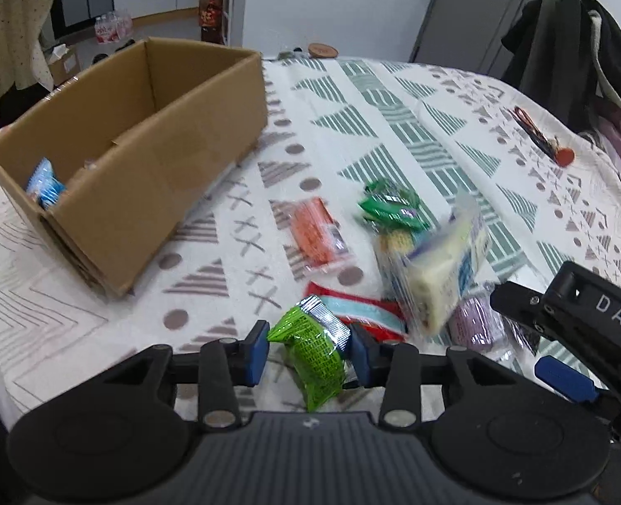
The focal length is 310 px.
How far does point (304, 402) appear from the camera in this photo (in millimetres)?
159

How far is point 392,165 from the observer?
0.297 m

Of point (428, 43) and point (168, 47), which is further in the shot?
point (428, 43)

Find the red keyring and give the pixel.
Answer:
(562, 155)

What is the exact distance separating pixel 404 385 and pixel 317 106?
0.337 meters

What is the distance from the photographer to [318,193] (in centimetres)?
25.3

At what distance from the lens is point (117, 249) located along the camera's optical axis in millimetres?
151

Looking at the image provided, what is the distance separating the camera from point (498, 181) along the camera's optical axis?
30.9cm

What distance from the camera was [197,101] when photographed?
168 millimetres

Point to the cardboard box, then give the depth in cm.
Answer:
[155, 185], 16.4 cm

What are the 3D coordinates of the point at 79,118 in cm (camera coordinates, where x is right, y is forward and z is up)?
(-21.5, 20.7, 12.5)

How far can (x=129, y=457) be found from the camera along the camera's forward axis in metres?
0.041

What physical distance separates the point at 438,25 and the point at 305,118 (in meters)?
1.426

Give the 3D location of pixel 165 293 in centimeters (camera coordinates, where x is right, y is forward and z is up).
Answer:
(-9.7, 19.0, -2.7)

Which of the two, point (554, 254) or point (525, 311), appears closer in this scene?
point (525, 311)

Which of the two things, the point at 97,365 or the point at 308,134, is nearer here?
the point at 97,365

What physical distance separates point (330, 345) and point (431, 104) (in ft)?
1.310

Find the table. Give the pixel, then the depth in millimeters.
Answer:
(396, 115), 352 millimeters

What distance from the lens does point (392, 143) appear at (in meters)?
0.318

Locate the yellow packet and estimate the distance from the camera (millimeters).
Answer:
(442, 277), 160 millimeters

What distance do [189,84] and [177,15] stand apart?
228.3 centimetres
